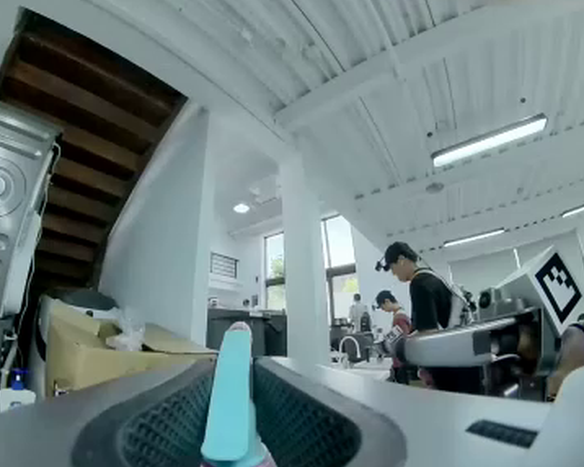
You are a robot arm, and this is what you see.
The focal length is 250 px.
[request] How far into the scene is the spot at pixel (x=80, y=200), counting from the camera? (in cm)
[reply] ~157.9 cm
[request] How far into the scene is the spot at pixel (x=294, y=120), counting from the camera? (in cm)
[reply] ~196.0 cm
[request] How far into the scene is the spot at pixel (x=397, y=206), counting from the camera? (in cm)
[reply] ~382.0 cm
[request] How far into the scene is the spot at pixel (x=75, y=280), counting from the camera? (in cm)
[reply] ~188.3 cm
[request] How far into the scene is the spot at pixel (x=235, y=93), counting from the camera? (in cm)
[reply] ~155.6 cm
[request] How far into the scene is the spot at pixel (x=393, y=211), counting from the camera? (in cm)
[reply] ~396.0 cm
